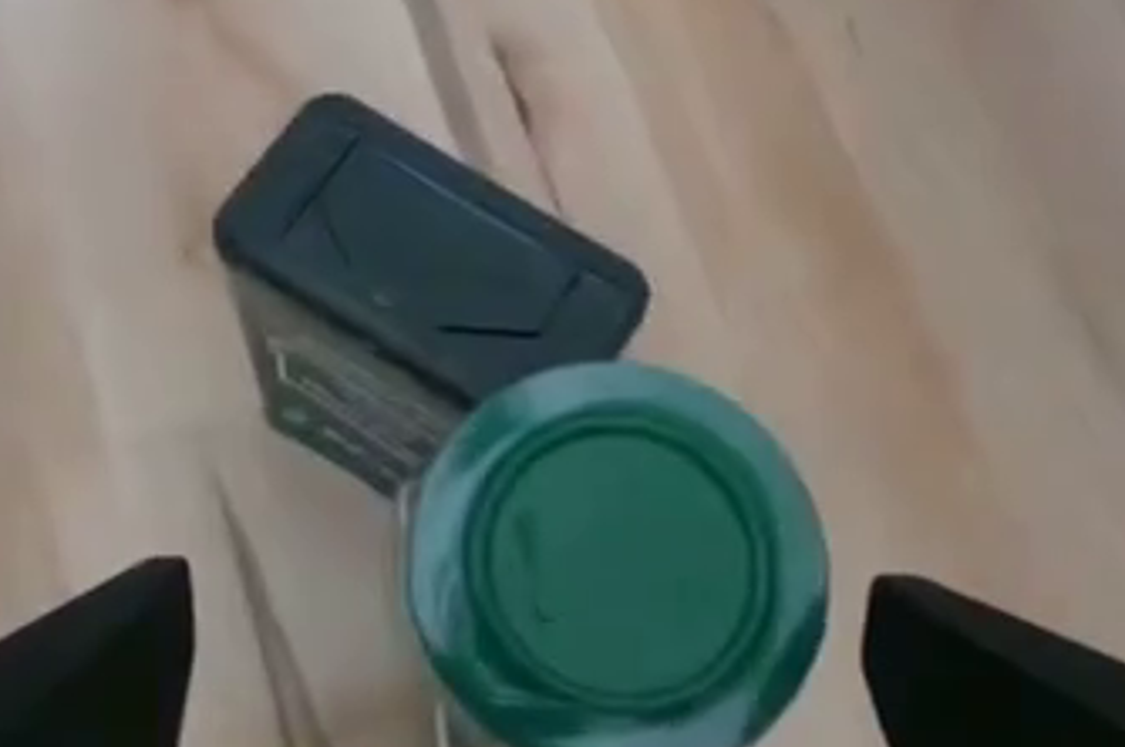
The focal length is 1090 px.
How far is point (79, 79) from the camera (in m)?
0.25
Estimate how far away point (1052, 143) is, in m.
0.26
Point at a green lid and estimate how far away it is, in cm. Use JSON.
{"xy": [618, 540], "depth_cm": 11.4}
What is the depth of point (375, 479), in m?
0.22
